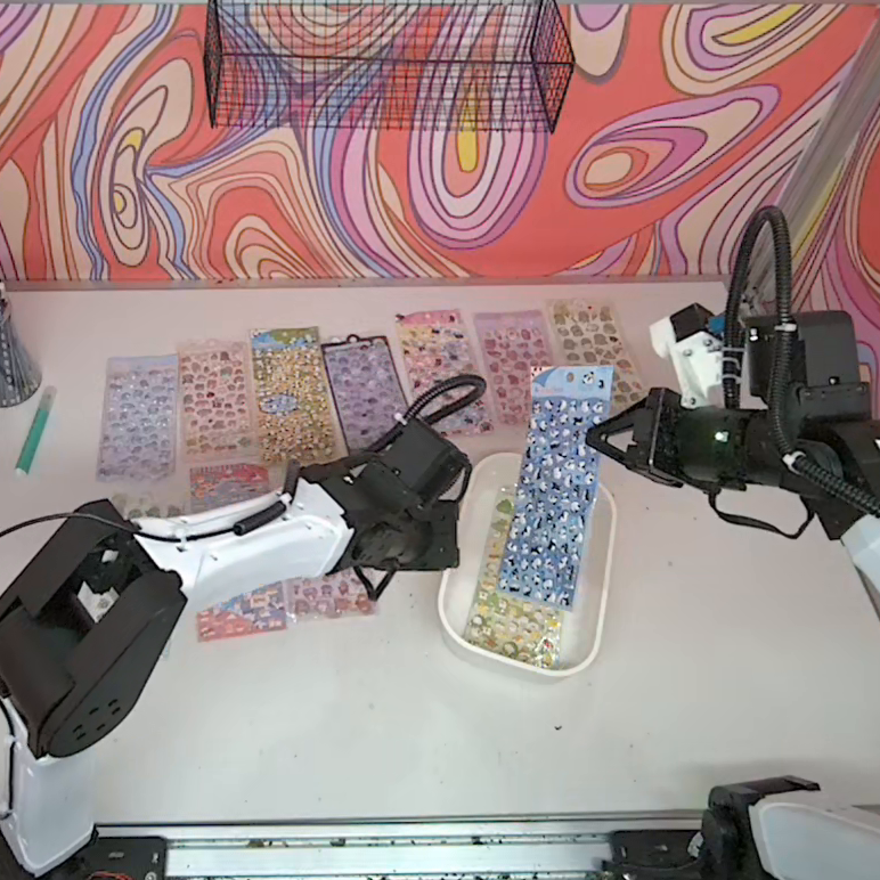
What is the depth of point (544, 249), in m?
1.229
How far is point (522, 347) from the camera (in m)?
1.147
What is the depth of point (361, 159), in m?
1.118
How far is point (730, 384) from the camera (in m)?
0.661
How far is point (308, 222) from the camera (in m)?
1.191
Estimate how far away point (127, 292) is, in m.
1.256
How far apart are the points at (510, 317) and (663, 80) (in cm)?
35.9
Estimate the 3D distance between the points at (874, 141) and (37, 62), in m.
1.014
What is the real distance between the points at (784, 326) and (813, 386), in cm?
4.4
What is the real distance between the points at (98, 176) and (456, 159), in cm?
48.2
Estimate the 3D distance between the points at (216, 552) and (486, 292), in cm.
76.6
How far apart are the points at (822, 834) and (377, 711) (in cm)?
39.8
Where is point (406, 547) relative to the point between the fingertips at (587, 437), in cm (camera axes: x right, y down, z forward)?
-16.1, 10.1, 1.2
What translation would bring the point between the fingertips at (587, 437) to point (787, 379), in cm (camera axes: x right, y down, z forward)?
7.4, -5.5, -18.6
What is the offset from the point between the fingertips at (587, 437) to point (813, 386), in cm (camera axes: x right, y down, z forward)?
8.9, -5.0, -19.2
